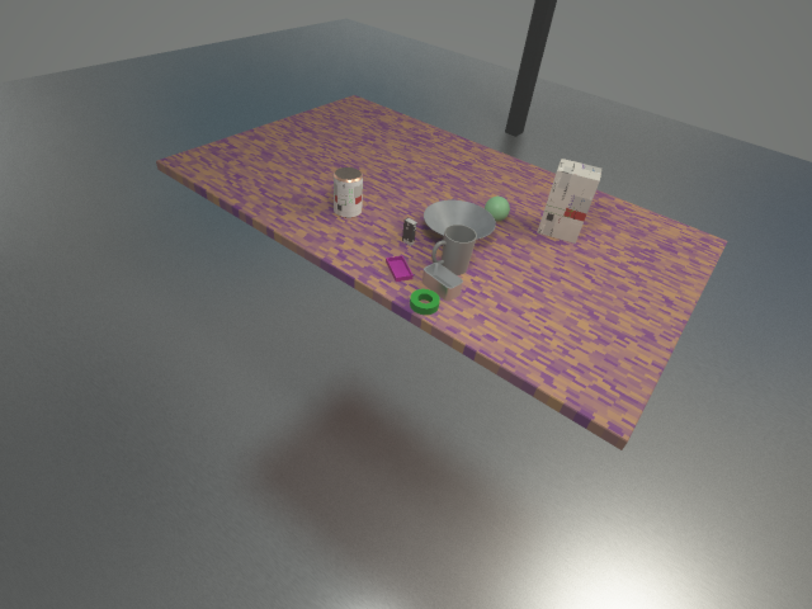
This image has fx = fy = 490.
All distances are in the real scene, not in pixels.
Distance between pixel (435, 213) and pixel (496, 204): 16.3 centimeters
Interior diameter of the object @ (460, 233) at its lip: 6.9 centimeters
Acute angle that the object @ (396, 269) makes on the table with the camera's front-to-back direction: 24°
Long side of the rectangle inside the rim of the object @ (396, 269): 7.1 centimeters
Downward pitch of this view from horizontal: 42°
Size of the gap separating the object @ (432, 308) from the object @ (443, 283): 1.5 centimeters
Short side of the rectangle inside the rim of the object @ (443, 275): 4.2 centimeters
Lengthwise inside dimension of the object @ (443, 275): 8.1 centimeters
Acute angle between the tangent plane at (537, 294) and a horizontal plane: 0°
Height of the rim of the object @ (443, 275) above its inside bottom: 3.4 centimeters
